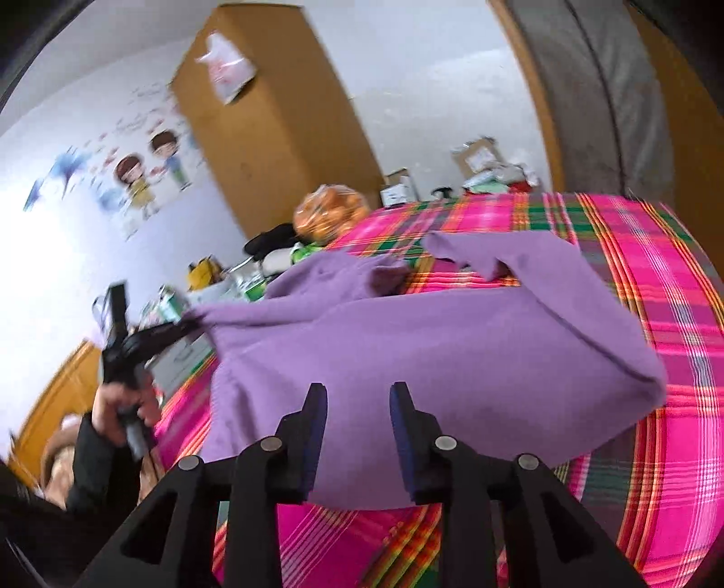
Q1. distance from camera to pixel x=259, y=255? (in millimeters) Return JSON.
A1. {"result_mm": 1039}

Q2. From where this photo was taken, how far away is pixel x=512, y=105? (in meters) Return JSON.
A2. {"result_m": 0.832}

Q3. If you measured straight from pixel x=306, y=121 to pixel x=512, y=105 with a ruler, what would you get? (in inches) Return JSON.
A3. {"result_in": 38.0}

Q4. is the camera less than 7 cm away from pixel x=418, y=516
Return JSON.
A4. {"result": false}

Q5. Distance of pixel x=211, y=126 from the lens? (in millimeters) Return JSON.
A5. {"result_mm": 1152}

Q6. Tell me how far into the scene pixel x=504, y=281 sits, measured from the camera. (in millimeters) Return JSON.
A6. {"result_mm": 284}

